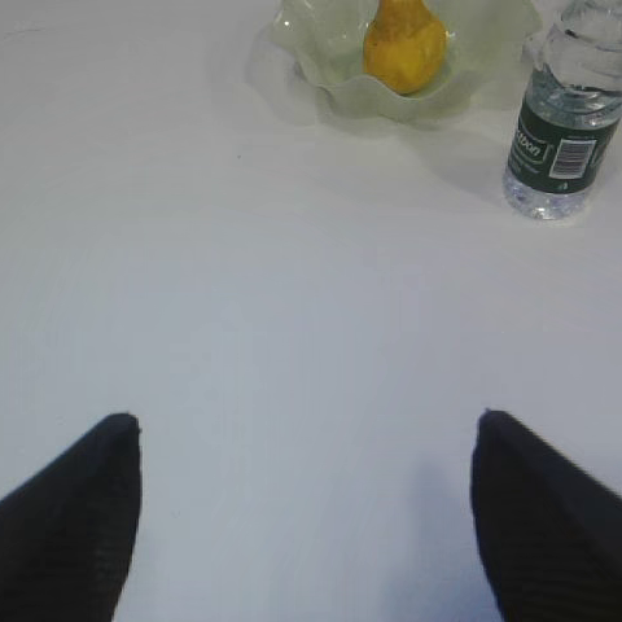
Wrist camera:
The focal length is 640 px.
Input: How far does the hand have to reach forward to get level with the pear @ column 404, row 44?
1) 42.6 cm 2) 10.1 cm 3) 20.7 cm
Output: 1
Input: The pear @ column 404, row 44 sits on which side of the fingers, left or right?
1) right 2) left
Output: 1
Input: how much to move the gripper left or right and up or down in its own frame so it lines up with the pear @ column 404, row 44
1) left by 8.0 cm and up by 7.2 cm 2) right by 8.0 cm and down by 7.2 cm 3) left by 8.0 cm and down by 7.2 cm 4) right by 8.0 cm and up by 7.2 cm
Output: 4
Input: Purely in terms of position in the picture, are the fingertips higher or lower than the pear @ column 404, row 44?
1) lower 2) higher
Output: 1
